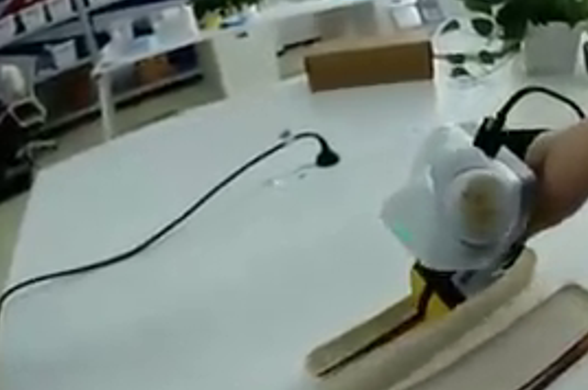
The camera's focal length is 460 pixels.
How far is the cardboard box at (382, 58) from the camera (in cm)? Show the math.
True size ≈ 29.9 cm
Endpoints: (305, 66), (432, 54)
Size in the image = √((432 − 305)² + (66 − 54)²) = 128 px
Depth = focal length × true size ÷ size in the image = 460 × 29.9 ÷ 128 = 107.5 cm
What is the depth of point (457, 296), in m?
0.353
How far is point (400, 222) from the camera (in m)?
0.272
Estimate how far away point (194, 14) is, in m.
3.214
